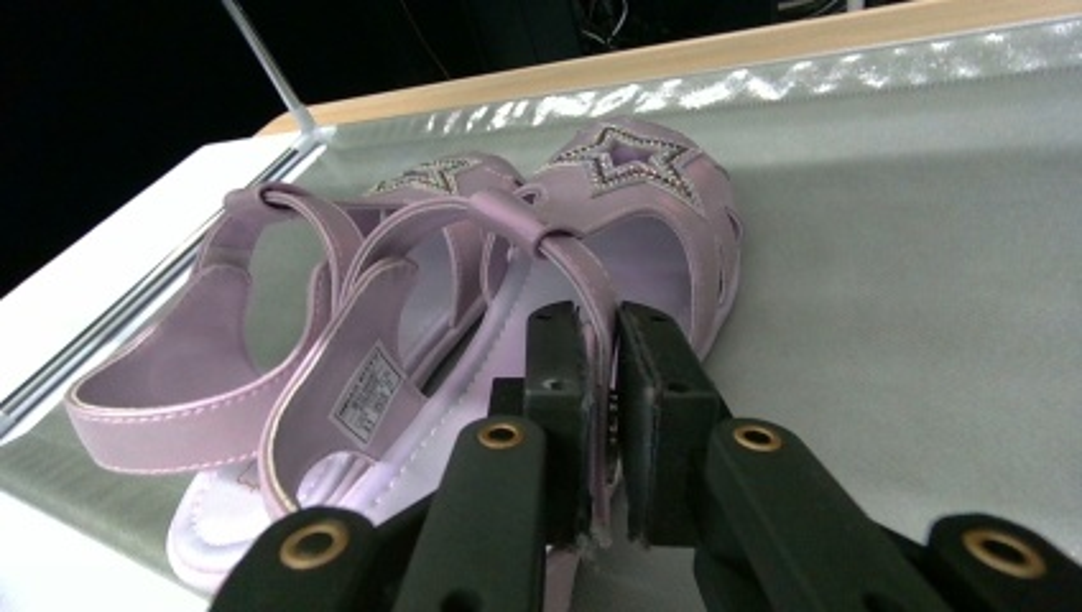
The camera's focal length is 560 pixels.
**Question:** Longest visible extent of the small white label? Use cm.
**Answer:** Maybe 1.5 cm.

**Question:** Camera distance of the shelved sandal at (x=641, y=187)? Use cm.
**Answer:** Somewhere near 13.3 cm.

